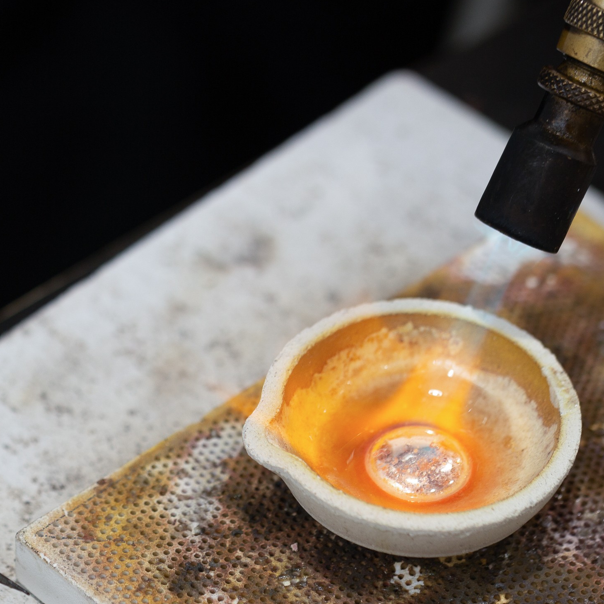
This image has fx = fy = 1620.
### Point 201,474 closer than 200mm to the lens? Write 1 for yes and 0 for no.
0

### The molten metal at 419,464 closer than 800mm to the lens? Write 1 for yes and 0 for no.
1

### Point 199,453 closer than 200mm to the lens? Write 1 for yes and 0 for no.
0

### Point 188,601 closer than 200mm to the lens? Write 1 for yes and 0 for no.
0

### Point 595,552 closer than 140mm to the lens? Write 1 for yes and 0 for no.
0

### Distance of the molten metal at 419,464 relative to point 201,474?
1.8in.

